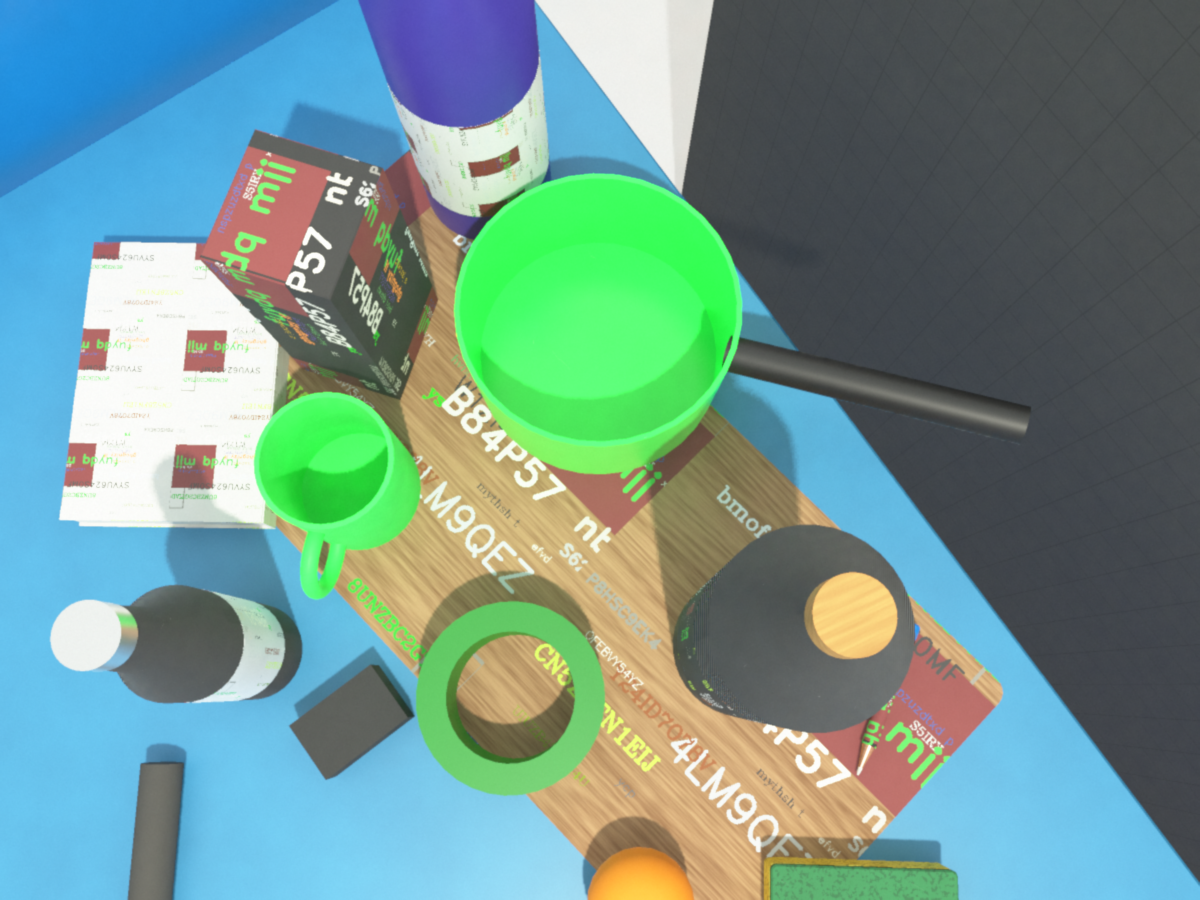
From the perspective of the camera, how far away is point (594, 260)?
0.735 metres

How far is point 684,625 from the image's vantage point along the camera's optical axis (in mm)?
597

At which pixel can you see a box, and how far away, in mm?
(324, 262), 534 mm

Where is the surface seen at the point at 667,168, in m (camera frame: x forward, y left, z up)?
(1.714, -0.108, 0.451)

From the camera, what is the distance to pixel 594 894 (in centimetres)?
61.1

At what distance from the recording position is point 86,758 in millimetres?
669

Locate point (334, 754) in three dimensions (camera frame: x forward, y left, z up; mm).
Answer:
(644, 160, -183)

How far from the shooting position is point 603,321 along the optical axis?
72.6 centimetres

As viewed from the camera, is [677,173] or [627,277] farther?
[677,173]

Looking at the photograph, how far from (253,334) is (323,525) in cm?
16.7

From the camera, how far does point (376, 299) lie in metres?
0.601

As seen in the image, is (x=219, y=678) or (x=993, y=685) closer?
(x=219, y=678)

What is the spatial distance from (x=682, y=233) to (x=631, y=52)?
119.8 cm

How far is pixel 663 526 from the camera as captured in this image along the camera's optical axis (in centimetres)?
70.0

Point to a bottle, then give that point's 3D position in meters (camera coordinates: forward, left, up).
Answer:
[798, 632], at (0.404, -0.075, -0.069)

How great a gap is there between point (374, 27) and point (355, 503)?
0.302 m

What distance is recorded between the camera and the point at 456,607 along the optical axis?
688 mm

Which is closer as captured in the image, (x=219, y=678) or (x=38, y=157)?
(x=219, y=678)

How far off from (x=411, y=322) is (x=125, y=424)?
0.639 feet
